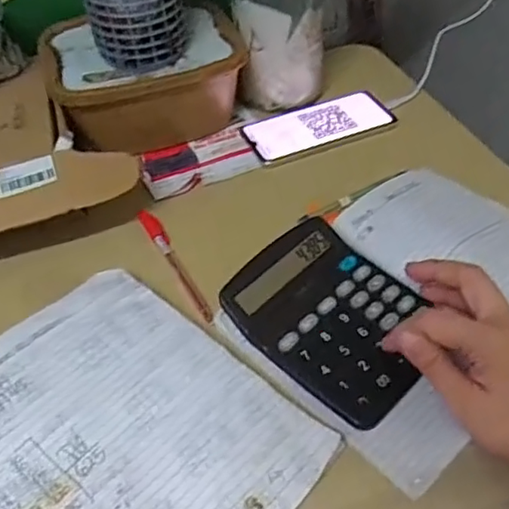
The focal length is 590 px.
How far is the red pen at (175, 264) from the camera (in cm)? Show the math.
Edge pixels: (142, 210), (212, 321)
Actual span across the view: about 11.3 cm
Span in pixels = sqrt((212 - 142)^2 + (321 - 210)^2) = 131 px
Depth = focal length * actual span / span in pixels = 590 * 11.3 / 131 = 50.9 cm
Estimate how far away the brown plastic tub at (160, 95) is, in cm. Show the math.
Edge pixels: (38, 54), (248, 54)
Actual span across the view: about 22.1 cm
Span in pixels = 248 - 38 = 210 px
Depth = focal length * actual span / span in pixels = 590 * 22.1 / 210 = 62.1 cm
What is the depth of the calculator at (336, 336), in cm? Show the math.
Edge pixels: (252, 258), (414, 385)
Actual span across the view: about 15.1 cm
Span in pixels = sqrt((414 - 252)^2 + (385 - 258)^2) = 206 px
Depth = focal length * actual span / span in pixels = 590 * 15.1 / 206 = 43.2 cm
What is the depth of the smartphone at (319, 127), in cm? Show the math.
Edge pixels: (251, 147), (383, 104)
Actual span across the view: about 14.9 cm
Span in pixels = sqrt((383 - 251)^2 + (147 - 104)^2) = 139 px
Depth = focal length * actual span / span in pixels = 590 * 14.9 / 139 = 63.2 cm
